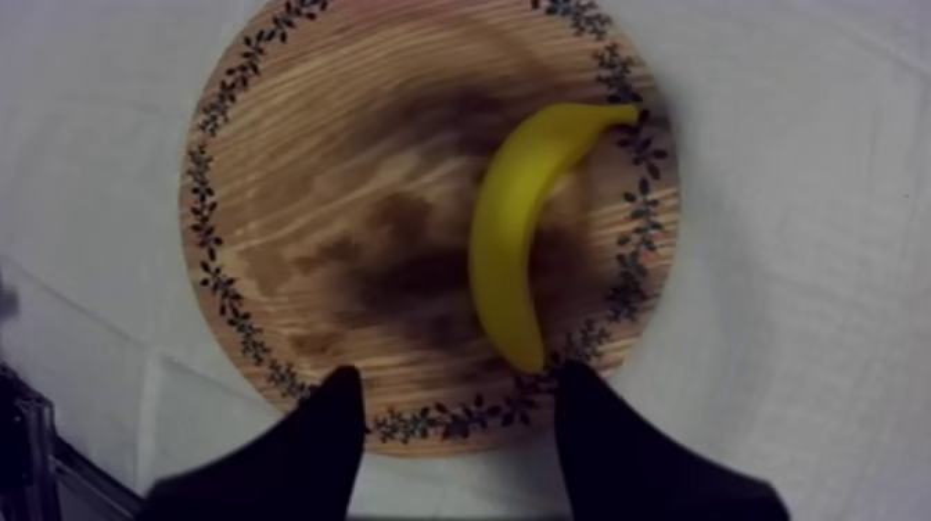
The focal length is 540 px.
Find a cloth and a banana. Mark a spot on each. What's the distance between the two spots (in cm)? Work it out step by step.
Cloth: pixel (773, 373), depth: about 27.8 cm
Banana: pixel (550, 140), depth: about 25.5 cm
Gap in the image plane: about 18.6 cm
Depth gap = 27.8 - 25.5 = 2.3 cm
Total distance = sqrt(gap in the image plane^2 + depth gap^2) = sqrt(18.6^2 + 2.3^2) = 18.7 cm
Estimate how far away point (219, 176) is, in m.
0.31
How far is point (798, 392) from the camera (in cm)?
27.7
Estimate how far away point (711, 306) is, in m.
0.28
